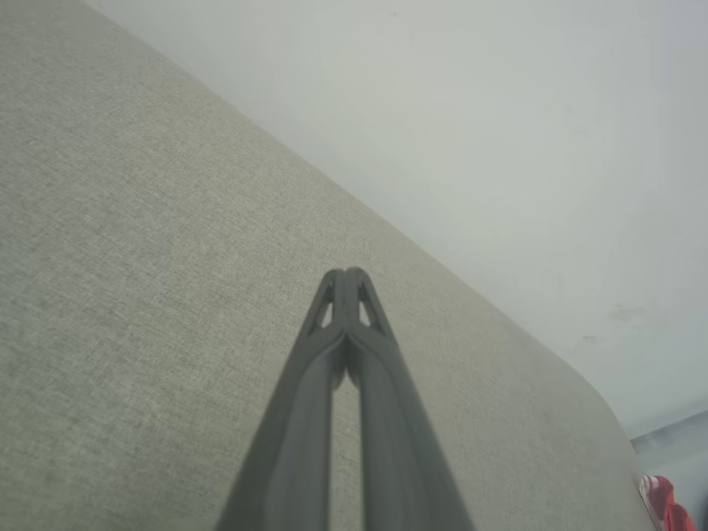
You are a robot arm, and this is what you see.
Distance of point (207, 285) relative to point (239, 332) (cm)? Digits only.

3.4

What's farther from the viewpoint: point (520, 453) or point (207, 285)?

point (520, 453)

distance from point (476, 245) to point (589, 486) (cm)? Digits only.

42.4

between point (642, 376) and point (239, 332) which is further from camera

point (642, 376)

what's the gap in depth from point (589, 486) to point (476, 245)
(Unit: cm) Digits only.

33.8

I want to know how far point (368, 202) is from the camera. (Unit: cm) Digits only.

64.6

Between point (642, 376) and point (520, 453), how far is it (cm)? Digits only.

81.9

